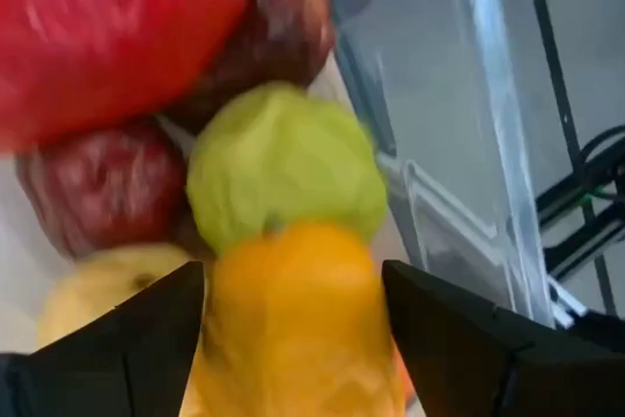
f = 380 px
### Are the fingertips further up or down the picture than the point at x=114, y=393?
The fingertips are further up in the picture.

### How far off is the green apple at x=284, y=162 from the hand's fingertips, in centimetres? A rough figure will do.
3 centimetres in a straight line.

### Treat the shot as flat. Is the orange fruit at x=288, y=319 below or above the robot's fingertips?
In the shot, the orange fruit at x=288, y=319 is below the robot's fingertips.

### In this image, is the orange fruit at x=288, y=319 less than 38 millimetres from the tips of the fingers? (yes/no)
yes

